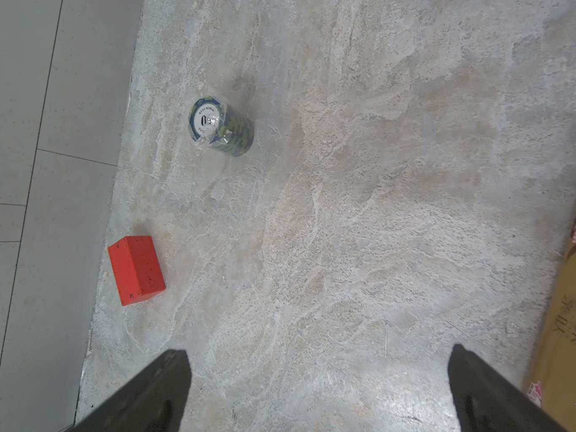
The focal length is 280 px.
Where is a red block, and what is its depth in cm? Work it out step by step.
Pixel: (132, 254)
Edges: (127, 236), (144, 299)
Apparent size = √((144 - 127)² + (299 - 236)²) = 65 px
Physical size ≈ 6.0 cm
Depth = focal length · physical size / apparent size = 280 · 6.0 / 65 = 25.8 cm
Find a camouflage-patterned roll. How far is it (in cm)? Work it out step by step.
Pixel: (222, 129)
Edges: (214, 147), (229, 105)
Apparent size = √((229 - 214)² + (147 - 105)²) = 45 px
Physical size ≈ 3.5 cm
Depth = focal length · physical size / apparent size = 280 · 3.5 / 45 = 21.8 cm
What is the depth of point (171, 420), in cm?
8.3
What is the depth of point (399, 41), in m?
0.234
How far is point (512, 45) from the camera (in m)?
0.208
